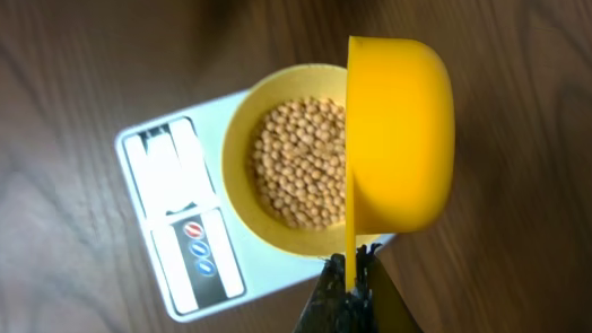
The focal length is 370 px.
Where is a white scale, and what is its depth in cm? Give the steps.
Position in the image: (220, 269)
Opposite edges: (184, 108), (250, 301)
Span in the image = √((250 − 184)² + (301 − 108)²) = 204 px
Actual span ≈ 15.3 cm
Depth = focal length × actual span / span in the image = 370 × 15.3 / 204 = 27.8 cm
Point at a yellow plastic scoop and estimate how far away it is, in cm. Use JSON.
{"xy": [401, 114], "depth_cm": 9.0}
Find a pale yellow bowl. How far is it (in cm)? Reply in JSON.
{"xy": [303, 80], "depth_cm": 23.7}
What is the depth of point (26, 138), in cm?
28.1
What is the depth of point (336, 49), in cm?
31.3
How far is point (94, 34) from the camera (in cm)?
29.2
